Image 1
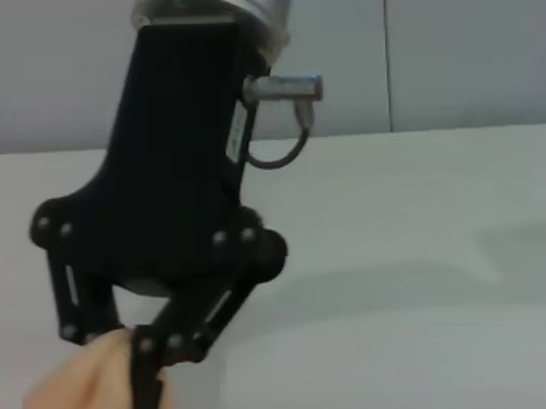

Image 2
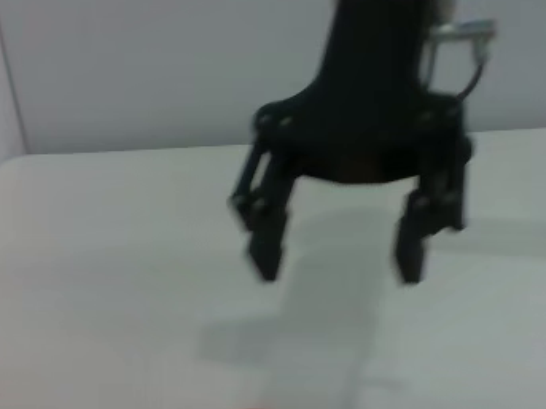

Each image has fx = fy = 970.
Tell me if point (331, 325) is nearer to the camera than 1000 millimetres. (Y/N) Y
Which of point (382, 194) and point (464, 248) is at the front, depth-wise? Point (464, 248)
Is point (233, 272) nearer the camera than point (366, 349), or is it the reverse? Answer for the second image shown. Point (366, 349)
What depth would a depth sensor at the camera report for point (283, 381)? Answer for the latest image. 525 millimetres
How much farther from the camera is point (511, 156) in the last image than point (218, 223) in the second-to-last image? 482 millimetres
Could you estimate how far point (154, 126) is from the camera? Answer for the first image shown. 359 millimetres
